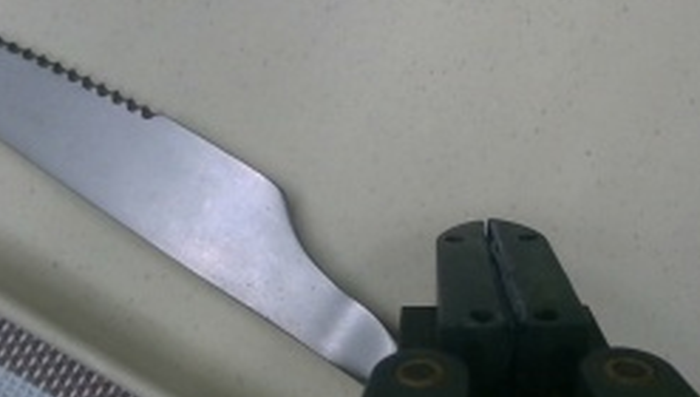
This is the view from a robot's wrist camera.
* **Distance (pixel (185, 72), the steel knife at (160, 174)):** 2.0 cm
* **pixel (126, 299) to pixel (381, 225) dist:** 4.9 cm
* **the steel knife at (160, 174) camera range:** 12.2 cm
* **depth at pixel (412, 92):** 11.9 cm
